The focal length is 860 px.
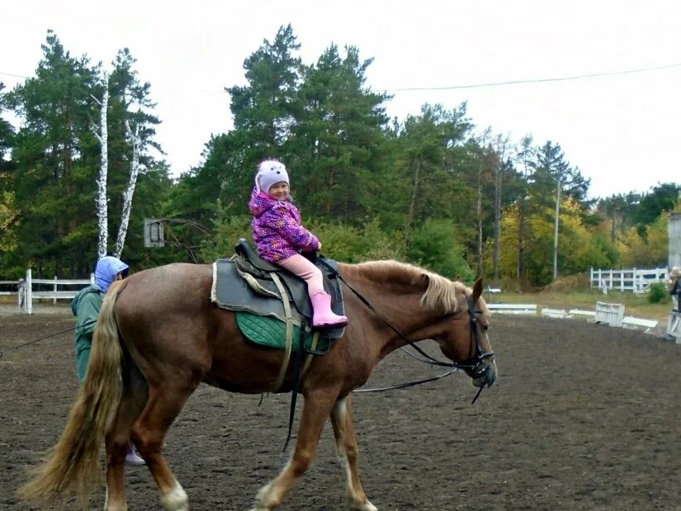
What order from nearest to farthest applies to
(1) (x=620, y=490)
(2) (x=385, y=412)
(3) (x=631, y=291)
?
(1) (x=620, y=490)
(2) (x=385, y=412)
(3) (x=631, y=291)

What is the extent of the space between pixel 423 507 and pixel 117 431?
211 cm

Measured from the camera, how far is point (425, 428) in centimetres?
889

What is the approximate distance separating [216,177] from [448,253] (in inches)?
523

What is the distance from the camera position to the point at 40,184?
153 ft

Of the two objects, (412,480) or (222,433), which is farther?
(222,433)

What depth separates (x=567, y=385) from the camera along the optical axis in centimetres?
1190

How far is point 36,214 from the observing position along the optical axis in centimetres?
4508

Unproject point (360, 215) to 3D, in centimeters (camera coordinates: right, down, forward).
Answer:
(95, -202, 4434)

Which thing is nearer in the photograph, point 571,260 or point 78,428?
point 78,428

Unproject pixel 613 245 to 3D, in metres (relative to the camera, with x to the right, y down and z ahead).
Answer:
(22.80, -0.70, 74.52)

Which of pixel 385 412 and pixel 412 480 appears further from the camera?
pixel 385 412

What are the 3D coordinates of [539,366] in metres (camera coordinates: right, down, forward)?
(3.24, 1.83, 14.29)

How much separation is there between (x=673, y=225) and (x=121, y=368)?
1636 inches

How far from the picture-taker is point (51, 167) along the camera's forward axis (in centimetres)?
4627

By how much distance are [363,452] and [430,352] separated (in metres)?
9.02

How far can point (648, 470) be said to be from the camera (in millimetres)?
6902

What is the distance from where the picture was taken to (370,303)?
5814 millimetres

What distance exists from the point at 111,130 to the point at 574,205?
49.2 metres

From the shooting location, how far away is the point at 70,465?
5.09 m

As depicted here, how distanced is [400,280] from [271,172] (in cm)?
121

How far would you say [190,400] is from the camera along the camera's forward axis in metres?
11.1

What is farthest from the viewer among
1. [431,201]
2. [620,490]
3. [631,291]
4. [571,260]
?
[571,260]
